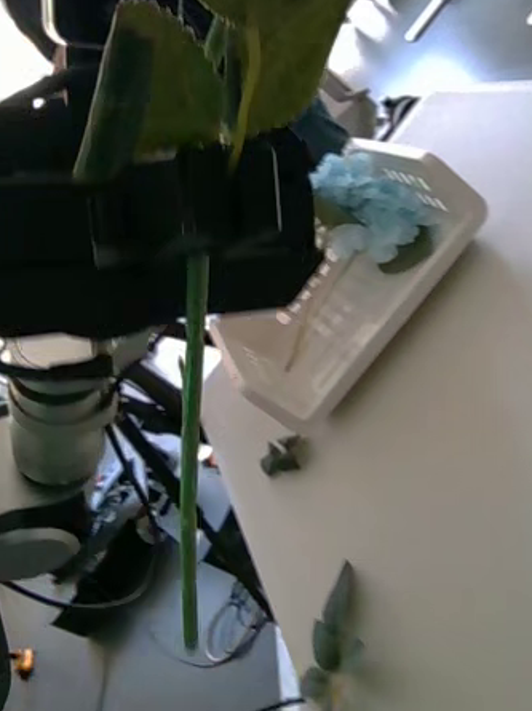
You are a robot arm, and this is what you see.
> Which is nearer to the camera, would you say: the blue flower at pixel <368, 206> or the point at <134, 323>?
the point at <134, 323>
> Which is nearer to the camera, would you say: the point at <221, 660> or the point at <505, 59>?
the point at <221, 660>
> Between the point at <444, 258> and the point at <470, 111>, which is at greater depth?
the point at <470, 111>
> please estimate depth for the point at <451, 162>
about 35.4 inches
